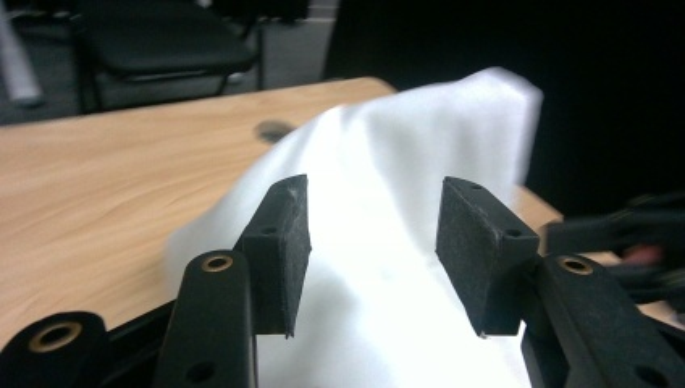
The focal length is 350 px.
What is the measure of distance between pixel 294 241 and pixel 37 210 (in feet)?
0.910

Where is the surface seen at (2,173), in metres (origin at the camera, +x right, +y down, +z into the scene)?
(-0.269, -0.016, 0.276)

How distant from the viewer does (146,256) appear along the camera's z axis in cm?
25.8

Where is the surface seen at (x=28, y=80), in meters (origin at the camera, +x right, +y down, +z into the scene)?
(-1.068, -0.388, 1.183)

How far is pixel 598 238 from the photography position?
21.6cm

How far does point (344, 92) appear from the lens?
1.724 ft

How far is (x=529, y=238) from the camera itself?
0.073 meters

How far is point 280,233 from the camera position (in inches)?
2.97

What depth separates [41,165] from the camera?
0.291 m

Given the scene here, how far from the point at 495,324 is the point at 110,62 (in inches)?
34.96

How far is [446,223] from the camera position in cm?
10.2

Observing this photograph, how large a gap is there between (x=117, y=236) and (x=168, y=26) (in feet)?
2.727

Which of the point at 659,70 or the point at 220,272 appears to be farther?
the point at 659,70

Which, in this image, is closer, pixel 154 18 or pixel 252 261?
pixel 252 261

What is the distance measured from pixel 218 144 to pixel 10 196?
0.554 feet

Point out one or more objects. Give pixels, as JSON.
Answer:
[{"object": "cloth", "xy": [388, 162]}]

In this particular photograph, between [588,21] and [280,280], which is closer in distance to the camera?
[280,280]

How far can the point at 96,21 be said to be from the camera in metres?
0.814
